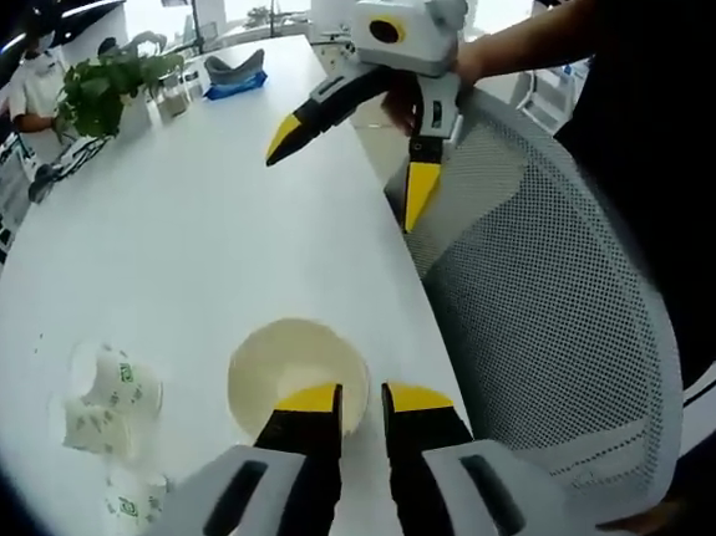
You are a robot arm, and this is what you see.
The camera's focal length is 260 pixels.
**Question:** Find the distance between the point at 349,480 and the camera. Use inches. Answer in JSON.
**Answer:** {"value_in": 6.4}

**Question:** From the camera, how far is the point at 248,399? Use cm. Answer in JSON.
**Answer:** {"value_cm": 12.2}

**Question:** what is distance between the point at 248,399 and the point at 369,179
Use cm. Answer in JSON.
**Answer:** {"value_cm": 30.5}

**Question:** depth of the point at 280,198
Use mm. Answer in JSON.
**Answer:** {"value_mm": 321}

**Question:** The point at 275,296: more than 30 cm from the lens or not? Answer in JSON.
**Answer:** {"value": false}

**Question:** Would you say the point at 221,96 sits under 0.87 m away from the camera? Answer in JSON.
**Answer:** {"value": true}

